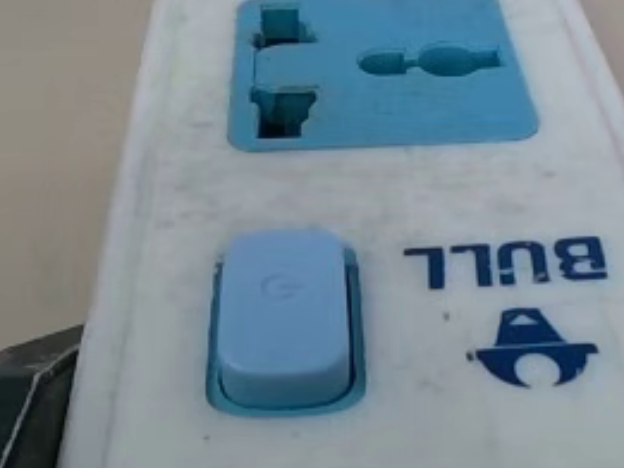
[request] How far does the camera sit from the white charger @ x=419, y=423?
A. 7 centimetres
B. 3 centimetres
[reply] A. 7 centimetres
[request] Give me the depth of the blue switch.
A. 2 centimetres
B. 4 centimetres
C. 7 centimetres
[reply] C. 7 centimetres
[request] How wide is the blue switch from the gripper's point of view (centimeters)? No need to be exact.
[reply] 1 centimetre
